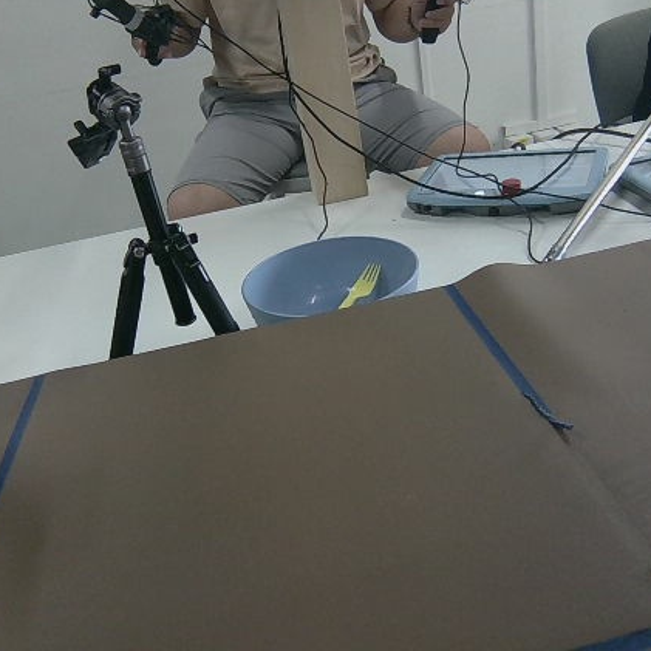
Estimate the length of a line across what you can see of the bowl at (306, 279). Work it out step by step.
True span ≈ 19.7 cm
Edge pixels: (242, 295), (414, 254)
Apparent span = √((414 − 242)² + (295 − 254)²) = 177 px
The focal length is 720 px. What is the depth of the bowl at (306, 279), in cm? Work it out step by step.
Depth = focal length × true span ÷ apparent span = 720 × 19.7 ÷ 177 = 80.1 cm
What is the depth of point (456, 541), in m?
0.419
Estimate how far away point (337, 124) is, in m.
1.222
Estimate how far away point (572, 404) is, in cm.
51.2
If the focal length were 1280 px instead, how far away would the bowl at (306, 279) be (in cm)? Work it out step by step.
Depth = focal length × true span ÷ apparent span = 1280 × 19.7 ÷ 177 = 142.5 cm
